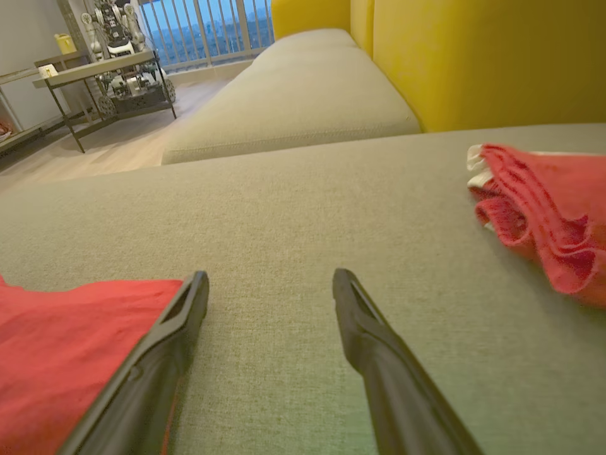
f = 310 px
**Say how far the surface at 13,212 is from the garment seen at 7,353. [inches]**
14.1in

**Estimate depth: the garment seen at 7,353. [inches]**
5.8in

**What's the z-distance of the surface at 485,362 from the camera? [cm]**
16.7cm

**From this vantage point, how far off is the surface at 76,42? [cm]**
281.4cm

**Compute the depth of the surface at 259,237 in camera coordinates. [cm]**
26.1cm

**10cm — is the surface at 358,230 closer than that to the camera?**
No

